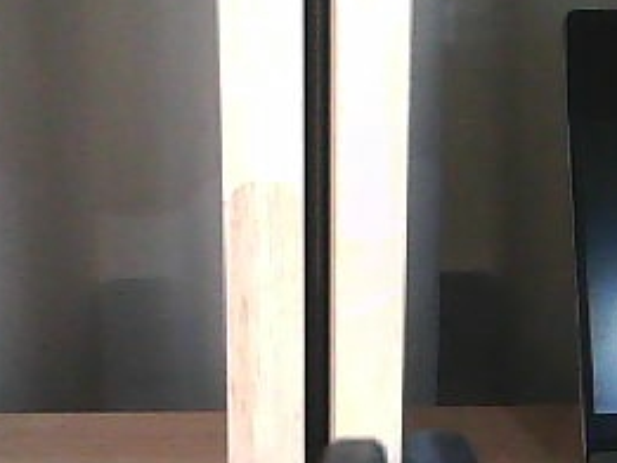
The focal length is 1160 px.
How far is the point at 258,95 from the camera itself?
0.856 feet

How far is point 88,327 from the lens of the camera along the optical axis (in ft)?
2.23

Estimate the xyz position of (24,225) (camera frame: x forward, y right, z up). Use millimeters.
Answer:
(665, -158, 3)

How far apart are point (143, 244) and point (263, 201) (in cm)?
41.0

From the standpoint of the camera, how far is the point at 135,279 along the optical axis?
2.211 ft

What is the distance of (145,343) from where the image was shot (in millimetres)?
680

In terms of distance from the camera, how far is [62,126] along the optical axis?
2.137ft

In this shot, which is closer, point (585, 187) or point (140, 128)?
point (585, 187)

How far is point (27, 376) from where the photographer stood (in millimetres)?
682

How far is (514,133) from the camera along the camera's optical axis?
646mm

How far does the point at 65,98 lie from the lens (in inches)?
25.47

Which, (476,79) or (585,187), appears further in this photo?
(476,79)

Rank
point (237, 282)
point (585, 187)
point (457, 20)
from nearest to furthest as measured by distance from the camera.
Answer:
point (237, 282)
point (585, 187)
point (457, 20)

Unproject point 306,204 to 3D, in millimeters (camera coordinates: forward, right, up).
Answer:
(279, -1, 7)

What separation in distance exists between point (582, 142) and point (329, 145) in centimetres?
30.3

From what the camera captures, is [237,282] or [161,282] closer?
[237,282]

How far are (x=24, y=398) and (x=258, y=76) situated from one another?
1.525ft

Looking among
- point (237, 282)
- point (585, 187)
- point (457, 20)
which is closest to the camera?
point (237, 282)

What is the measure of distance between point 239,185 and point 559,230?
0.42 m

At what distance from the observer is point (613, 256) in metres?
0.54

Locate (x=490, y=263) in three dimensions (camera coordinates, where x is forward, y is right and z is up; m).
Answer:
(0.672, 0.106, -0.019)

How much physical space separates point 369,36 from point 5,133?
430 millimetres

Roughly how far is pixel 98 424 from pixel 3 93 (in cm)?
19.0
